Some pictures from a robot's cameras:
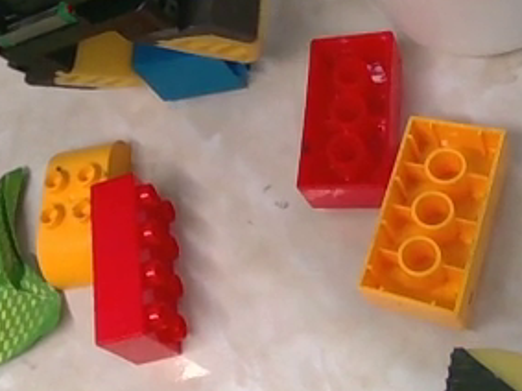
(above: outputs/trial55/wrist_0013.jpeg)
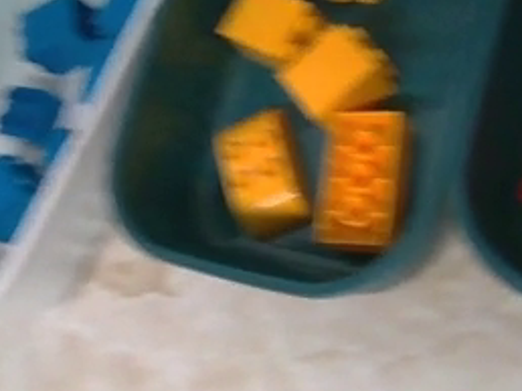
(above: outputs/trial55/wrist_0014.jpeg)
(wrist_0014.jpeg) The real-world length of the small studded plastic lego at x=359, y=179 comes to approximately 3 in.
